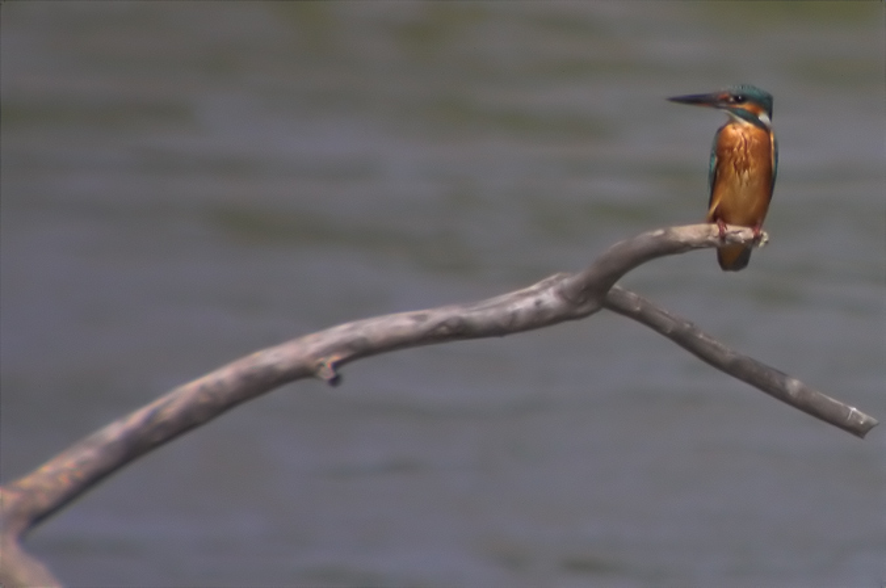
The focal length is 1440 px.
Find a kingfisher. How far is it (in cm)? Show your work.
Pixel: (739, 166)
Endpoints: (739, 269), (742, 84)
Size in the image = sqrt((742 - 739)^2 + (269 - 84)^2) = 185 px
Real size: about 12.0 cm
Distance from the camera = focal length * real size / size in the image = 1440 * 12.0 / 185 = 93.4 cm
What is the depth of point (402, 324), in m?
0.84
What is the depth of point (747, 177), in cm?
92.9
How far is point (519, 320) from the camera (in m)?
0.85
